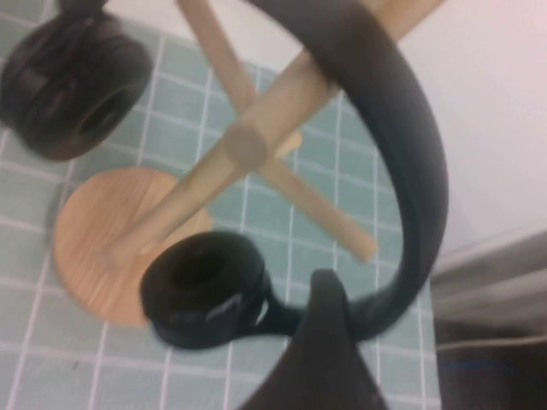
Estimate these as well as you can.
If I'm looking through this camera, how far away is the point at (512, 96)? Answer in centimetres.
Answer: 55.3 centimetres
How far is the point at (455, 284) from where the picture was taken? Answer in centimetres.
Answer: 101.1 centimetres
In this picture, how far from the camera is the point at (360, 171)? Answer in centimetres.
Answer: 55.8 centimetres
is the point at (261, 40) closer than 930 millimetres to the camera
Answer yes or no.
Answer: Yes
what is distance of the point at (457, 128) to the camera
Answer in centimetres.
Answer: 61.7 centimetres
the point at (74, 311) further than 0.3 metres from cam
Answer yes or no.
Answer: Yes
